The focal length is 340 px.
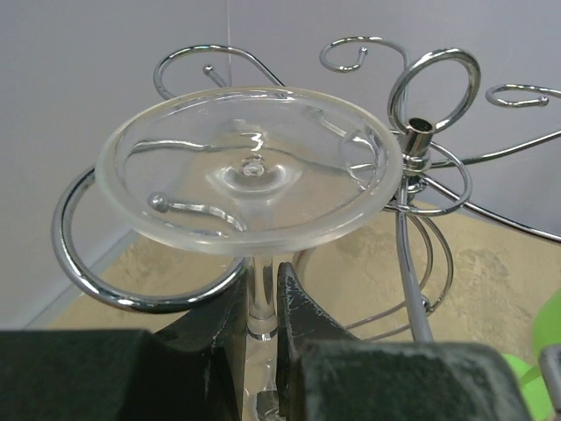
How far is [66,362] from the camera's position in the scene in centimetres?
3.1

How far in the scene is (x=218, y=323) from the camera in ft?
0.27

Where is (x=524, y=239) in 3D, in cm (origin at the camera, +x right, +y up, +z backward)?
(41.2, -4.5, -57.9)

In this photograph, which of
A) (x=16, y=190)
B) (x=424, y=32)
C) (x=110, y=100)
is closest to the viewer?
(x=16, y=190)

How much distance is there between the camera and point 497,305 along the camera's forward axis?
477 mm

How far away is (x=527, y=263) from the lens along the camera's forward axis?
21.21 inches

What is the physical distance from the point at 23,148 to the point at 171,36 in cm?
26.6

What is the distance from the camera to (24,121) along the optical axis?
0.34 m

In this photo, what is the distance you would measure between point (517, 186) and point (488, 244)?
0.12 meters

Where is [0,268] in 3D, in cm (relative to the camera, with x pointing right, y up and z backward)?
(-31.0, -6.0, -36.8)

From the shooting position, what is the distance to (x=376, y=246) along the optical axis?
1.779ft

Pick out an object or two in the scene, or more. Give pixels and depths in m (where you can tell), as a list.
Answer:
- rack [412,141]: 0.132 m
- glass [250,167]

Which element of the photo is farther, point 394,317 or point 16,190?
point 394,317

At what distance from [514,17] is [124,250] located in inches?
24.81

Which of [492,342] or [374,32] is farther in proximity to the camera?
[374,32]

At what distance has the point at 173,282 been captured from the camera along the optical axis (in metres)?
0.47

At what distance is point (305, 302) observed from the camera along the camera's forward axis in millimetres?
98

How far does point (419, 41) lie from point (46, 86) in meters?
0.50
